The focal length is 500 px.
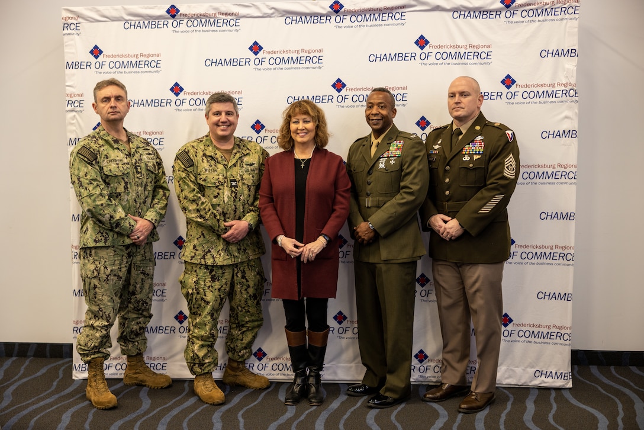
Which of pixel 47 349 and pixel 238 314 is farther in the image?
pixel 47 349

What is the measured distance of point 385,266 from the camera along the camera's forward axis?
2.85 meters

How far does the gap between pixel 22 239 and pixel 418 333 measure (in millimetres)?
3002

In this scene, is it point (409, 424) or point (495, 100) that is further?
point (495, 100)

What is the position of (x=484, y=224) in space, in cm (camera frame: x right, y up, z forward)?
(90, -5, 278)

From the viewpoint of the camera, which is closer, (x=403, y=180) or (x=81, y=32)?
(x=403, y=180)

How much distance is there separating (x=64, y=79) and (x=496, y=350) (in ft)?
11.5

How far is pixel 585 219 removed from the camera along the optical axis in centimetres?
353

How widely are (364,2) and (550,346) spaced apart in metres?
2.55

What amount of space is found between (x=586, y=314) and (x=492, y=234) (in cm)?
132

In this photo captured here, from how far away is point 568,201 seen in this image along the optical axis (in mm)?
3221

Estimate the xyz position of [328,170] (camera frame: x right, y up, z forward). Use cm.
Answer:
(4, 25, 286)

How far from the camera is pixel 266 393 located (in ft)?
10.2

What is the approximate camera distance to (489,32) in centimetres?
322

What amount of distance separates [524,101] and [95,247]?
279 centimetres

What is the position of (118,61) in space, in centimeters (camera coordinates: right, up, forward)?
(-138, 104, 338)

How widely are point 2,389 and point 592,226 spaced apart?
13.4 ft

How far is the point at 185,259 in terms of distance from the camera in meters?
2.97

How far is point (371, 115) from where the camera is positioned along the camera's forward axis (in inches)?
114

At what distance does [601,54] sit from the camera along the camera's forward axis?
3432mm

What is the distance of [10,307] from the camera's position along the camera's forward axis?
3809 mm
